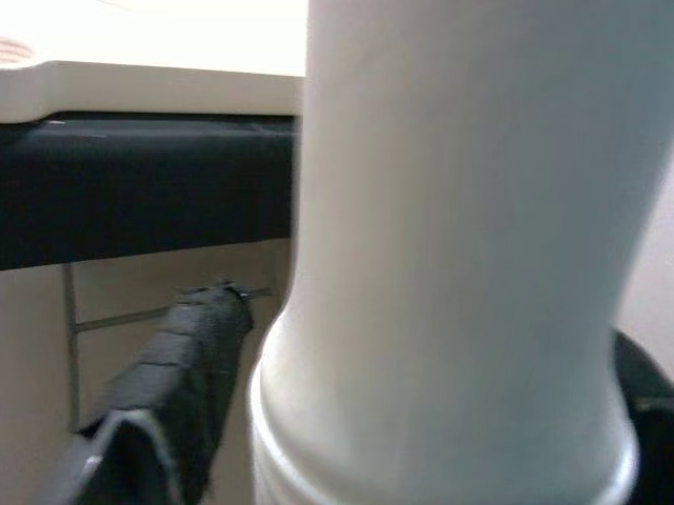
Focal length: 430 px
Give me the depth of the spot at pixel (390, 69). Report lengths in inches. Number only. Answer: 2.3
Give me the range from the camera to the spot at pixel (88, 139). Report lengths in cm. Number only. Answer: 25.1
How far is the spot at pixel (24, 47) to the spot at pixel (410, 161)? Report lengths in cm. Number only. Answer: 27.8
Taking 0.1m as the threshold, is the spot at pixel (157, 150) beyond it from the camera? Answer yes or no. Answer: yes
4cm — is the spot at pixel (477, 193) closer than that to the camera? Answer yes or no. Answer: no
